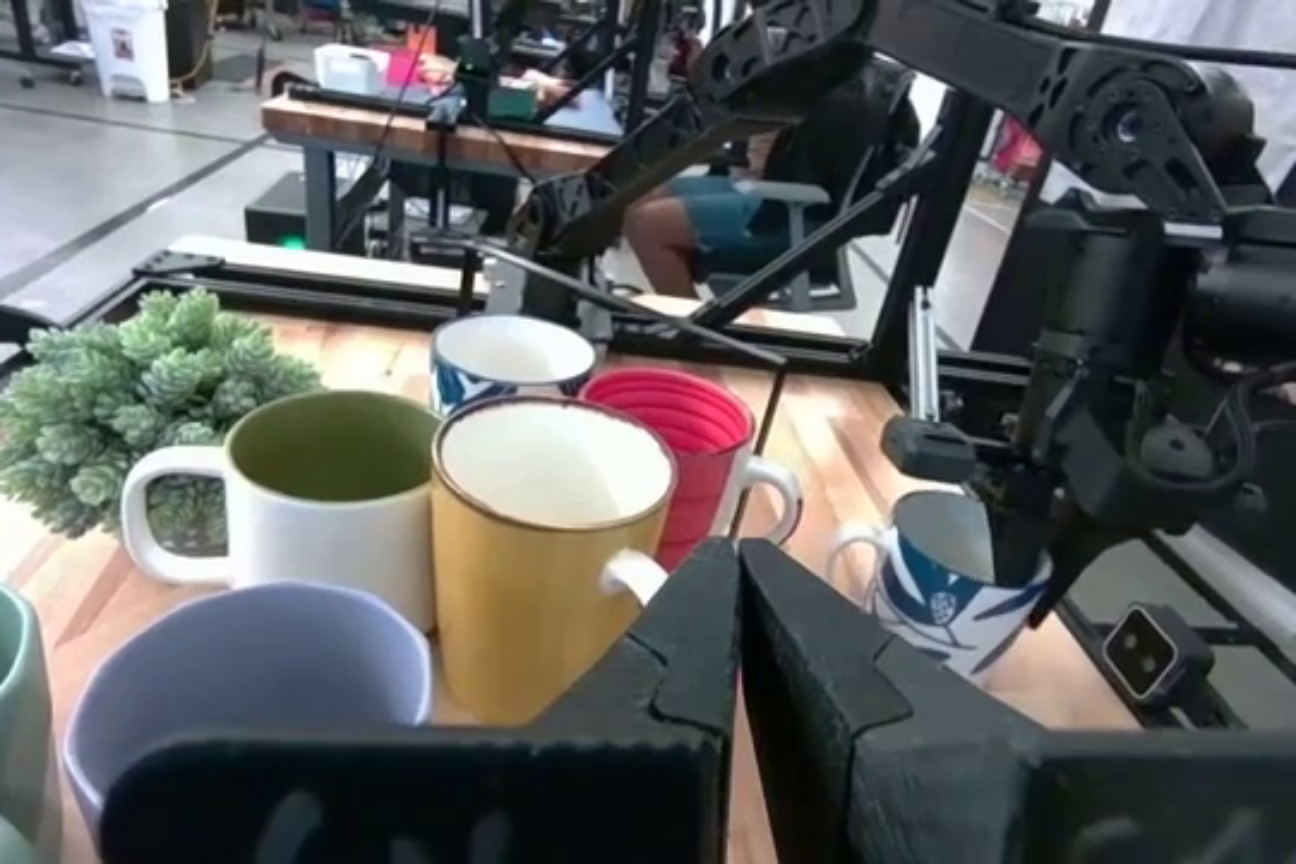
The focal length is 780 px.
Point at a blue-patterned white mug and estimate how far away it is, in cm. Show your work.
Position in the image: (505, 356)
Edges: (432, 368), (594, 347)
Span in pixels = √((594 - 432)² + (368 - 347)²) = 163 px
Actual span ≈ 8.4 cm
Distance = focal length × actual span / span in pixels = 780 × 8.4 / 163 = 40.2 cm
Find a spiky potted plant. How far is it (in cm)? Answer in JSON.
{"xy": [142, 385], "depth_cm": 37.3}
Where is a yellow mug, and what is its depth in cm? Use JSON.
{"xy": [553, 471], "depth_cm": 31.8}
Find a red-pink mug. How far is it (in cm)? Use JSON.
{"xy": [680, 406], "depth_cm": 40.2}
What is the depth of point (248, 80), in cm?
557.5
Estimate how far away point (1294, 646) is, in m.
1.966
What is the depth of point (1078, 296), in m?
0.360
